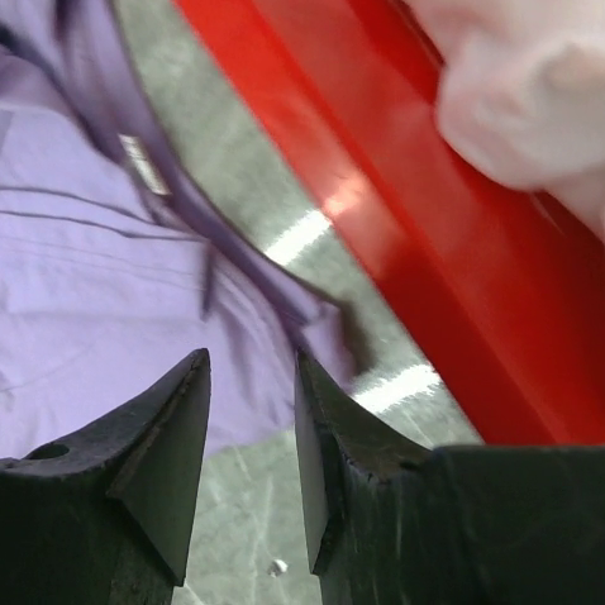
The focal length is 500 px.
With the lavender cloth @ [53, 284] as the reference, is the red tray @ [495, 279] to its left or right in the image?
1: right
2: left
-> 1
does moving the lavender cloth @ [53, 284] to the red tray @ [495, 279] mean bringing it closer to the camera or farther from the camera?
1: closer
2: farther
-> 1
